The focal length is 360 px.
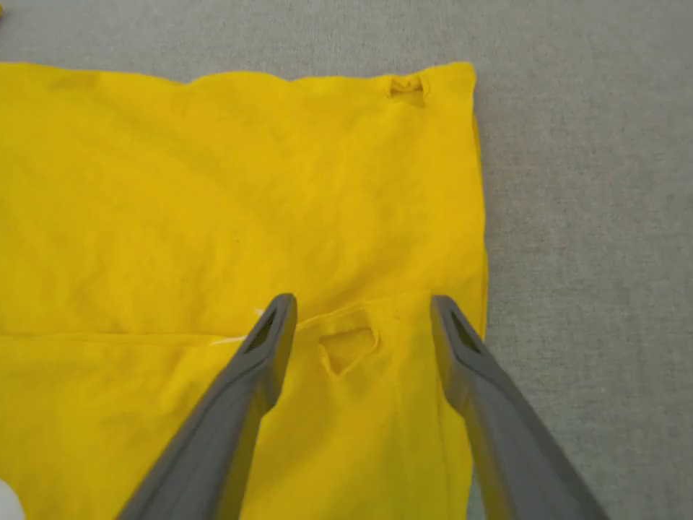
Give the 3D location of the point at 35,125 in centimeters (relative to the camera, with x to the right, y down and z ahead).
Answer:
(-15.2, -6.6, 17.4)

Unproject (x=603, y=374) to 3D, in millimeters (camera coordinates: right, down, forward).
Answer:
(93, 42, 123)

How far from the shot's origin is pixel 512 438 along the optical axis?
0.062 meters

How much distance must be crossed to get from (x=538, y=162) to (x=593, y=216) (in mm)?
33

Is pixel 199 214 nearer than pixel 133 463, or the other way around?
pixel 133 463

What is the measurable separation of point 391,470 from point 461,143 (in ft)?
0.417

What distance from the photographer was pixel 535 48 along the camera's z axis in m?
0.181

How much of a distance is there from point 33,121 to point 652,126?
29.9cm

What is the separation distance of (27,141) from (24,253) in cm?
6.0

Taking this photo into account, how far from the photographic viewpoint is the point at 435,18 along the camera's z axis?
0.196 meters

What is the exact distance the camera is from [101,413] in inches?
4.96

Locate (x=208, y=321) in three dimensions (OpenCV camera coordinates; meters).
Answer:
(-0.052, 0.023, 0.137)

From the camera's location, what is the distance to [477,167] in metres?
0.144

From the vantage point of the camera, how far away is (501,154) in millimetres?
157

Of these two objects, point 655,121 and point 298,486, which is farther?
point 655,121

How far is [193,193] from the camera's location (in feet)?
0.508

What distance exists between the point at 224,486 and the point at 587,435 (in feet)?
0.399

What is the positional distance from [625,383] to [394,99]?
0.488 feet

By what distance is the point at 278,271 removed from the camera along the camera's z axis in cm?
13.8

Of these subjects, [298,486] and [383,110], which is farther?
[383,110]

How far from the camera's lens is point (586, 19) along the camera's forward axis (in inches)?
7.44
